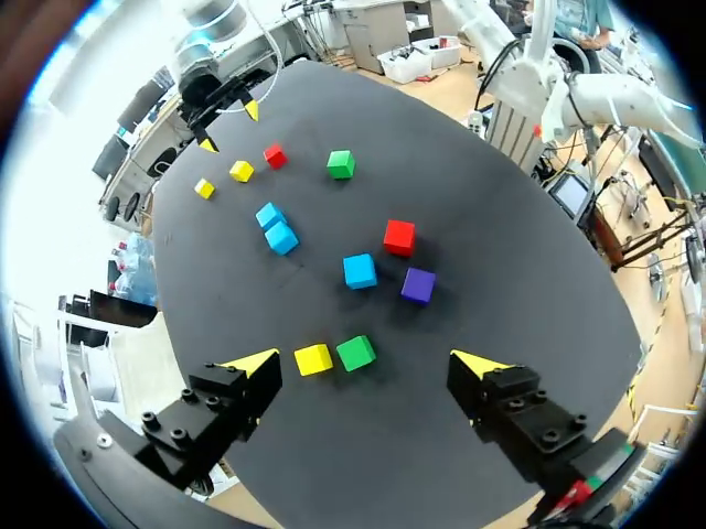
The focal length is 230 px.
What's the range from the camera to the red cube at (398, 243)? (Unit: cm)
Approximately 25.3 cm.

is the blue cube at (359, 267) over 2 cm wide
yes

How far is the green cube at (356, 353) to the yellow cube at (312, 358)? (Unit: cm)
Looks like 5.1 cm.

